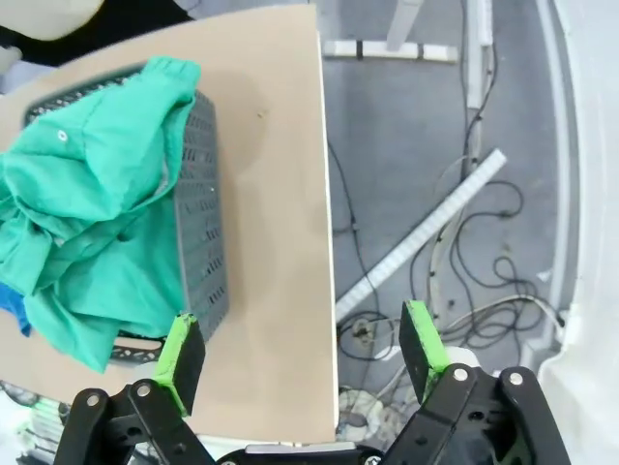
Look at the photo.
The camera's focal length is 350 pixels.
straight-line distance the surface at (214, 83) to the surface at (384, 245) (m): 1.03
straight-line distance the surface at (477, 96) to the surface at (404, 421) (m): 1.38
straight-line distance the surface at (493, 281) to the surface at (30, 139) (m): 1.46
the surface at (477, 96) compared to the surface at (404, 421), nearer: surface at (477, 96)
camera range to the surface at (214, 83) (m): 0.39
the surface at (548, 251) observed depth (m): 1.23
